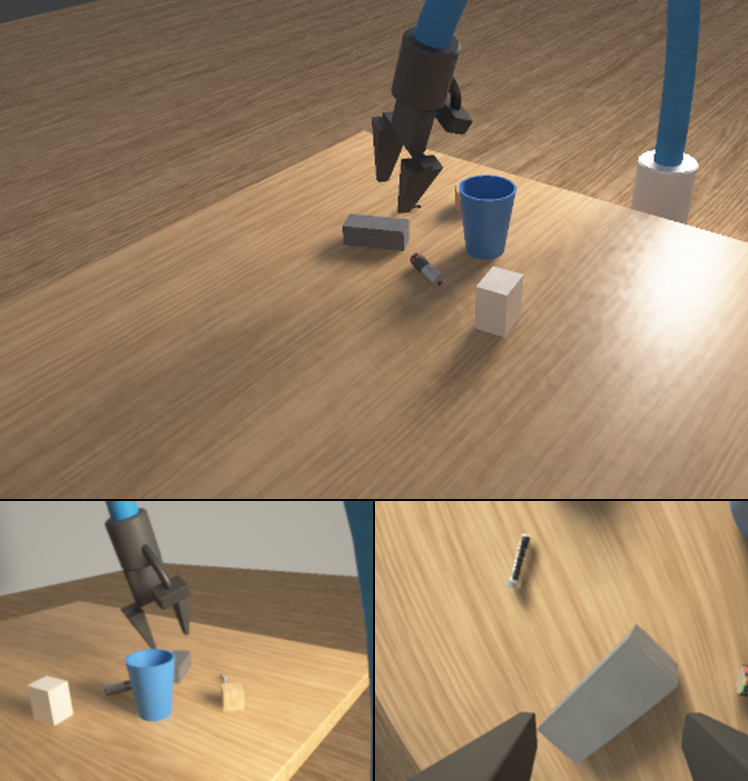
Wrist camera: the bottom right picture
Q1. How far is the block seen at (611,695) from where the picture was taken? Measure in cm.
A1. ~15.7 centimeters.

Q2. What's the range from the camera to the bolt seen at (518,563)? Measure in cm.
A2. ~18.0 centimeters.

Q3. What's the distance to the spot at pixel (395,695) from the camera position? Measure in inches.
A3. ~11.4 inches.

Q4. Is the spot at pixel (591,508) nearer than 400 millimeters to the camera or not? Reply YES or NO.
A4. YES.

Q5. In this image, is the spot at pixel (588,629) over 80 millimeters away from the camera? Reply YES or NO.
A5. YES.

